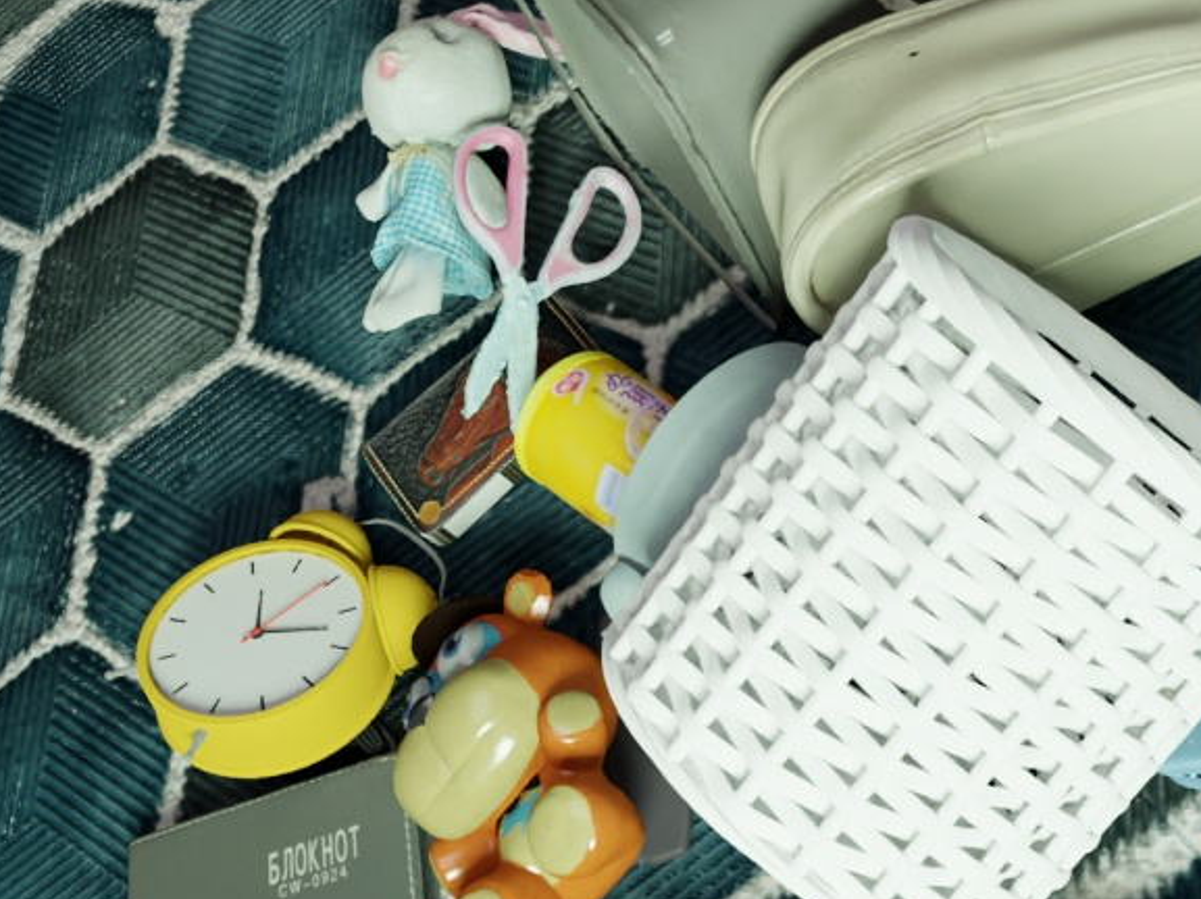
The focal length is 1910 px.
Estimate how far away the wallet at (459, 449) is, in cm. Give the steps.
Edge pixels: (397, 510), (592, 338)
True size ~ 12.6 cm
Size in the image = sqrt((592 - 397)**2 + (510 - 338)**2) = 260 px
Distance from the camera = focal length * true size / size in the image = 1910 * 12.6 / 260 = 92.6 cm
